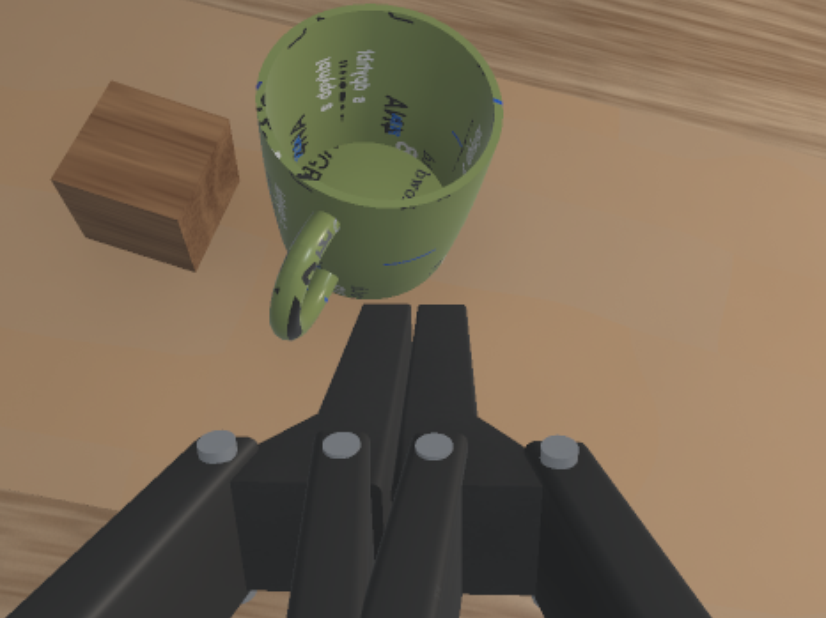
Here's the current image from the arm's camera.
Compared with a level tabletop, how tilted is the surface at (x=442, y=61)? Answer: 89°
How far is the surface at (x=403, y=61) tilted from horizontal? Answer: 89°
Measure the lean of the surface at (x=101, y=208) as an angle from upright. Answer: 0°
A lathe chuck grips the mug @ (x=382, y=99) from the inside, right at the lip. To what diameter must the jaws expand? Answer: 75 millimetres
